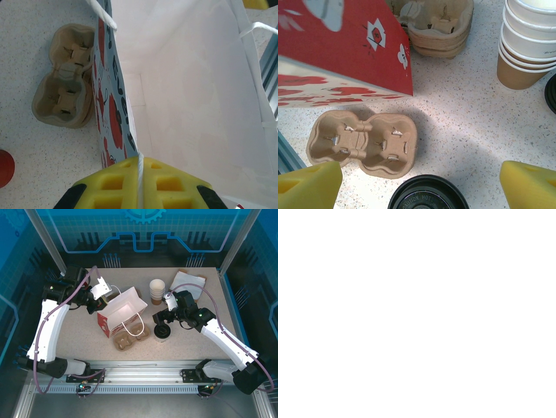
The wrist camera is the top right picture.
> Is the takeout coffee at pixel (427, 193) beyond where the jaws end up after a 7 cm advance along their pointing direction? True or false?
False
